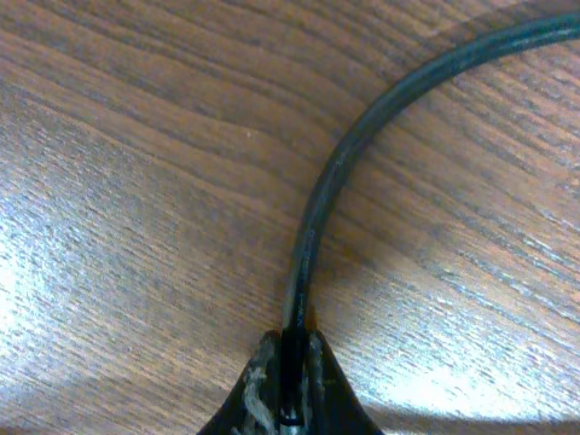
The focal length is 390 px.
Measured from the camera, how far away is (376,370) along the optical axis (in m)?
0.099

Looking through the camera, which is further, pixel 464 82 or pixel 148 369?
pixel 148 369

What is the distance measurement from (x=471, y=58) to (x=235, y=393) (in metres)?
0.081

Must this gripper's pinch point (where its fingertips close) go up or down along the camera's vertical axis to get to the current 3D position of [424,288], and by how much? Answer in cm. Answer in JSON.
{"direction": "up", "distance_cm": 1.7}

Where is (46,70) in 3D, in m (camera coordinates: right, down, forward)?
(-0.060, -0.036, 0.095)

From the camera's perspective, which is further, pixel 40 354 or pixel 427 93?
pixel 40 354

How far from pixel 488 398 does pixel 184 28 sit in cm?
11.6

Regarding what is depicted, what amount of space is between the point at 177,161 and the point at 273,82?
1.18 inches

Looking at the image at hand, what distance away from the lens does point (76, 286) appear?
0.341 ft

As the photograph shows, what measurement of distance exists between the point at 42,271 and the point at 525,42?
0.421ft

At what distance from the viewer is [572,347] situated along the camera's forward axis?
9.3 cm

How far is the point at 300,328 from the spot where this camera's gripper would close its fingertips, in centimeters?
0.8

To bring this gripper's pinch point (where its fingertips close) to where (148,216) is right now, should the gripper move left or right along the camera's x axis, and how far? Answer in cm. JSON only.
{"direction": "left", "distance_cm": 3.6}

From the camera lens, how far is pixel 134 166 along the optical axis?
9.7cm

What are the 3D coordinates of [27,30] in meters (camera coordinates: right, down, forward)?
(-0.064, -0.045, 0.094)

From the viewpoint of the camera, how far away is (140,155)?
0.316 ft

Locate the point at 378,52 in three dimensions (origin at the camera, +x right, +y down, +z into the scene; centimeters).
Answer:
(2.0, -3.7, 8.7)

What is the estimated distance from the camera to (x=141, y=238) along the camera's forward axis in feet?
0.327

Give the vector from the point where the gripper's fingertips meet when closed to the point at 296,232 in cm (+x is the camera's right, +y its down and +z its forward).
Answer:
(0.1, -3.1, 0.0)

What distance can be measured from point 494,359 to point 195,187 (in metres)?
0.084

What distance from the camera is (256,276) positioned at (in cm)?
9.8

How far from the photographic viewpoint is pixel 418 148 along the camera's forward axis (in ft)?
0.291

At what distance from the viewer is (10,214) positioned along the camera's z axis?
0.337 feet

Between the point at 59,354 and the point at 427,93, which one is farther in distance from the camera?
the point at 59,354

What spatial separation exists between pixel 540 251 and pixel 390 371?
0.150 ft
